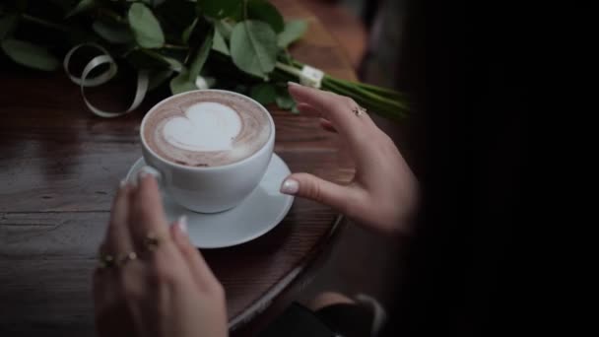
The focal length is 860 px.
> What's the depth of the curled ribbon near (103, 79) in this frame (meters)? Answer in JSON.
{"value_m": 0.841}
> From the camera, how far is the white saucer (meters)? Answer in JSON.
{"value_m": 0.697}
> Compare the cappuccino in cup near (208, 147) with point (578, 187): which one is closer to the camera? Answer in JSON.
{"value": "point (578, 187)"}
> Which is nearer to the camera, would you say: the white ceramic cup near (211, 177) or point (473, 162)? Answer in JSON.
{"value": "point (473, 162)"}
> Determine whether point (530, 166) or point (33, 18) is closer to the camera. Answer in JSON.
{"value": "point (530, 166)"}
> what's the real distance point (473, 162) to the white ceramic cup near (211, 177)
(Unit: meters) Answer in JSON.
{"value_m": 0.247}
